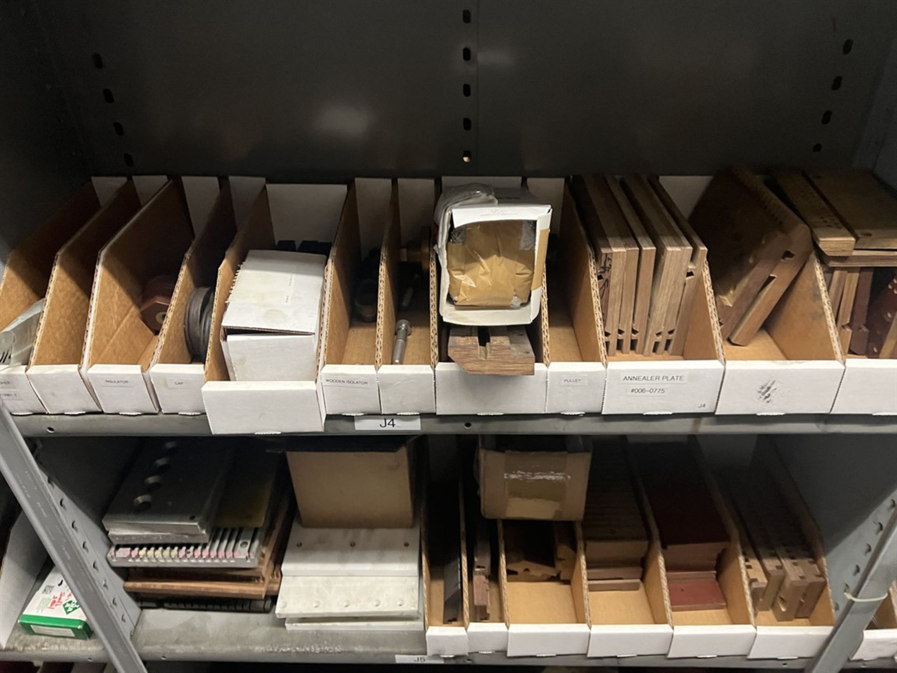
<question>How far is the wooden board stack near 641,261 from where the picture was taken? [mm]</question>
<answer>Approximately 897 mm.</answer>
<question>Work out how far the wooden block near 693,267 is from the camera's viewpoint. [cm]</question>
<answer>Approximately 90.0 cm.</answer>
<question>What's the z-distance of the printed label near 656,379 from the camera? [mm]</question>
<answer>Approximately 846 mm.</answer>
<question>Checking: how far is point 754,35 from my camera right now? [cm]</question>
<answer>About 96.7 cm from the camera.</answer>
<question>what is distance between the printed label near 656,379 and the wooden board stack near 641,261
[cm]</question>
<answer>Best guess: 12.5 cm.</answer>
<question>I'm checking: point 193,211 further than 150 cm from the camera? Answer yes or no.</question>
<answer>no</answer>
